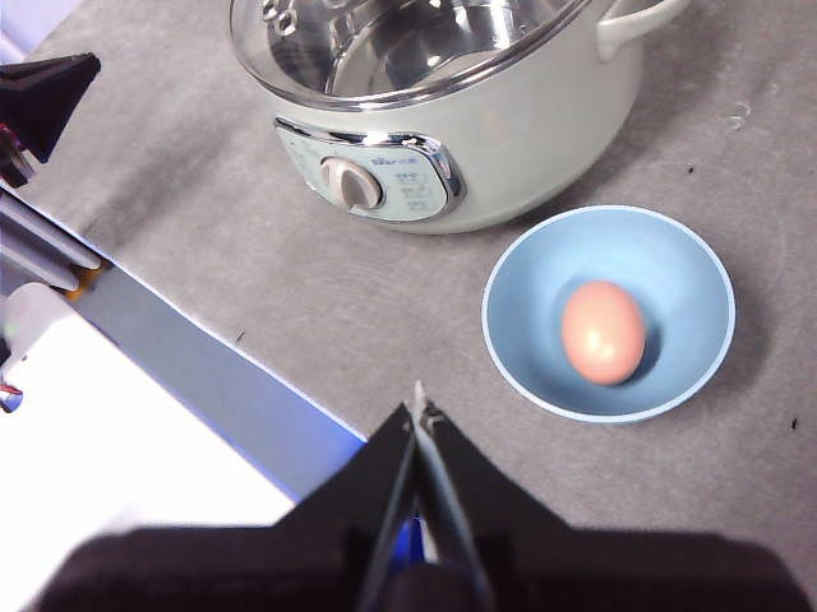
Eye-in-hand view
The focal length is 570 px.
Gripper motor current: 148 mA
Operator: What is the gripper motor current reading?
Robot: The gripper motor current is 148 mA.
Operator: The brown egg seen at [603, 332]: how wide in mm? Roughly is fine.
Robot: 44 millimeters
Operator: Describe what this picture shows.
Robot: A dark gripper is held over a grey surface with a blue bowl holding a brown egg, next to a pale electric pot with a glass lid.
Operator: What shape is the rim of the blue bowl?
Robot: The rim of the bowl is round.
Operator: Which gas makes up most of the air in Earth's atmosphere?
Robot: Nitrogen
